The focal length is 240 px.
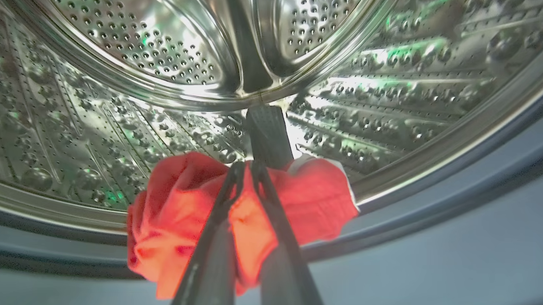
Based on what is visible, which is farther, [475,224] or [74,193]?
[74,193]

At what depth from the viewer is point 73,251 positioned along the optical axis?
0.488ft

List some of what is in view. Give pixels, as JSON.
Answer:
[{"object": "washing machine", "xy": [138, 58]}]

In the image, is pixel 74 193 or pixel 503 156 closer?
pixel 503 156

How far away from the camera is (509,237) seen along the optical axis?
127 millimetres

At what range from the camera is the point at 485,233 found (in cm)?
13.7

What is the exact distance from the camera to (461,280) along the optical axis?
13.8cm

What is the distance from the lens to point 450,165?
167mm

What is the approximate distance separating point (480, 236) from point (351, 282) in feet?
0.274

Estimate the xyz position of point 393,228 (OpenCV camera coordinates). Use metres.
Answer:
(0.087, 0.054, 0.174)

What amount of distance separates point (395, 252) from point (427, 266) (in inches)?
0.77

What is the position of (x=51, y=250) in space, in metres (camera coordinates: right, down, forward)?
(-0.141, 0.063, 0.139)

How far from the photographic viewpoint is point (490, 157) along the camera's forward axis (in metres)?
0.148

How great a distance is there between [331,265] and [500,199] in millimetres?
111

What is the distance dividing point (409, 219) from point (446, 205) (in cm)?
2.5

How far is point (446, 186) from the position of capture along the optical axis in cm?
16.3

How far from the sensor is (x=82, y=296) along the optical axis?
0.136 metres
